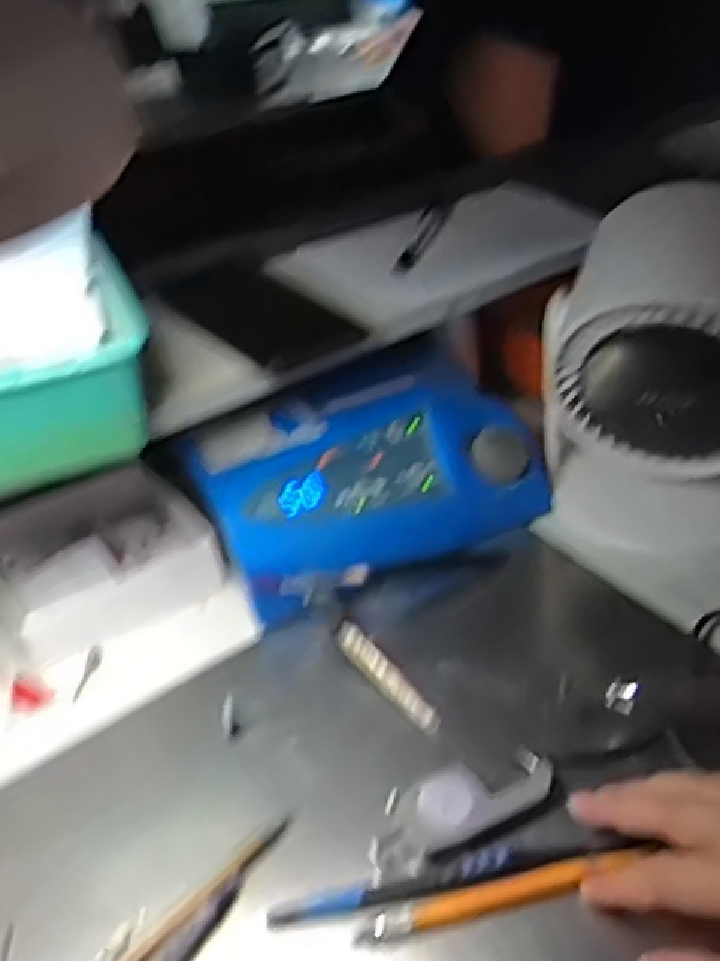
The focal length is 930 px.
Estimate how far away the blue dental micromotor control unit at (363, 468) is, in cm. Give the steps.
Endpoints: (218, 540), (520, 416)
Actual size ≈ 22.1 cm
Size in pixels = √((520 − 218)² + (540 − 416)²) = 326 px
Depth = focal length × actual size / size in pixels = 930 × 22.1 / 326 = 63.0 cm
